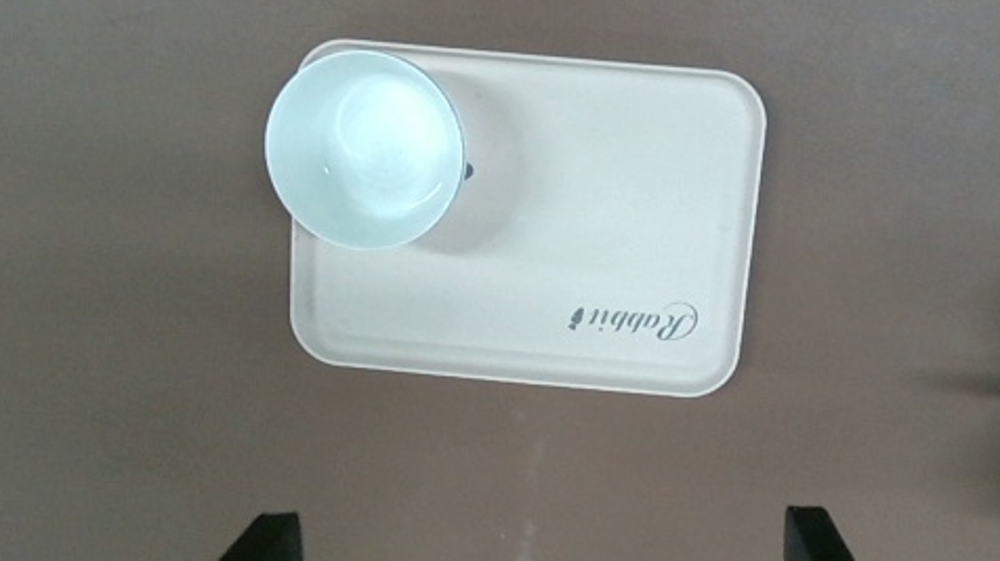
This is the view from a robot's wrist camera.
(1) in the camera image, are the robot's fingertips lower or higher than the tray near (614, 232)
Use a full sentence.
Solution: The robot's fingertips are lower in the camera image.
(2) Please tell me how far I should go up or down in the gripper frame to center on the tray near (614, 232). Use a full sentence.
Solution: In the gripper frame, the vertical correction needed to align with the tray near (614, 232) is 1.8 cm up.
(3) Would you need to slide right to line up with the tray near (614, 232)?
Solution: Yes
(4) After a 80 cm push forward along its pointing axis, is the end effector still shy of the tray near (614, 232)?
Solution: No
